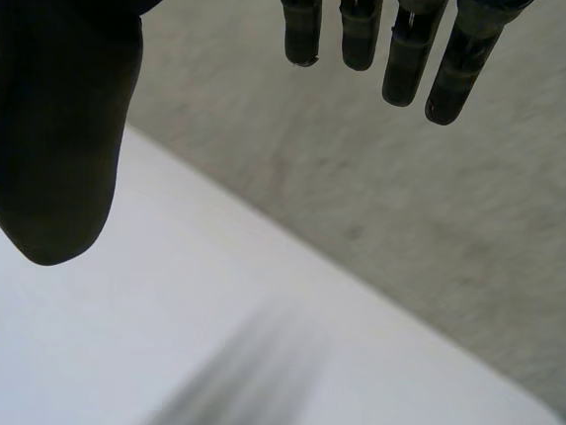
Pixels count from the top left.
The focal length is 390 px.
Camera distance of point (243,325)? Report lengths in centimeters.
About 48.4 cm
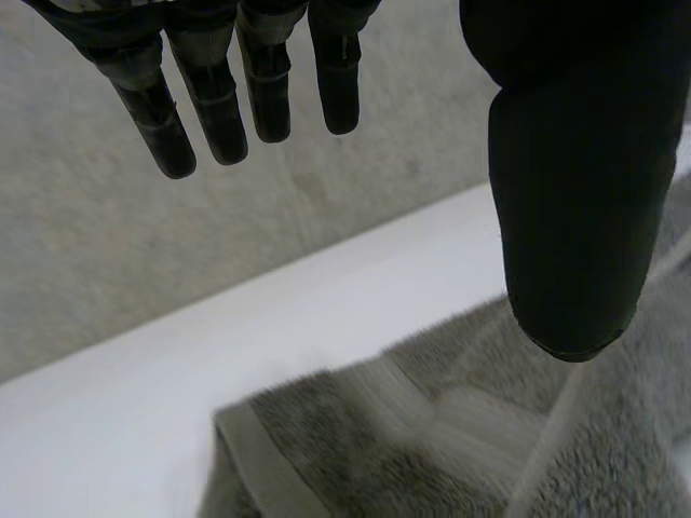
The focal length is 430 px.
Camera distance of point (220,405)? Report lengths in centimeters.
About 35.3 cm
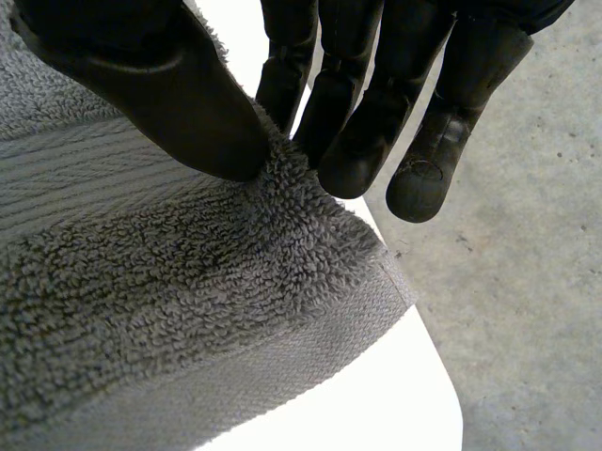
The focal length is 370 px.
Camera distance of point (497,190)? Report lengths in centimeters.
About 51.2 cm
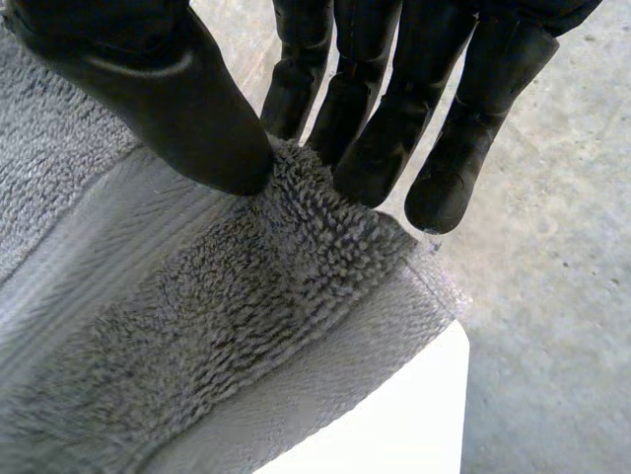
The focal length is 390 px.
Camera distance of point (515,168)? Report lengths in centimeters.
About 61.7 cm
